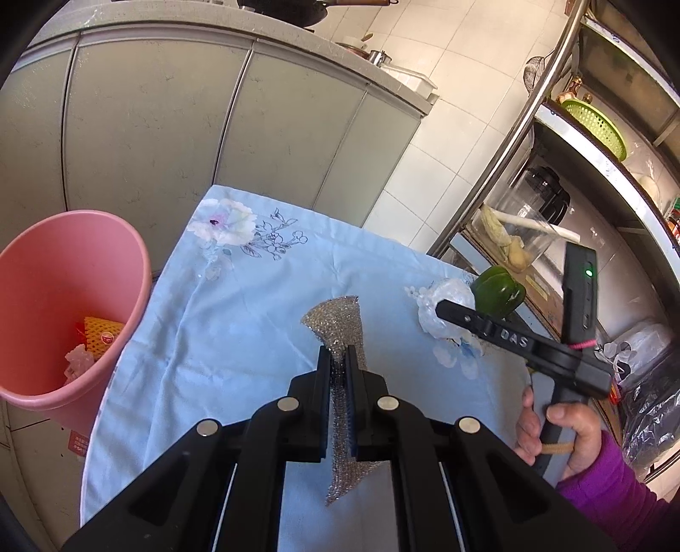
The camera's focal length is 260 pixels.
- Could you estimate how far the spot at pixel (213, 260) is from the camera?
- 0.231 m
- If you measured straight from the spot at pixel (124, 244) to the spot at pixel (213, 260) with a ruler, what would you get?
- 0.109 m
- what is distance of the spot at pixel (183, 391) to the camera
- 0.144 m
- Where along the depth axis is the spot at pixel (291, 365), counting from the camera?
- 0.198 m
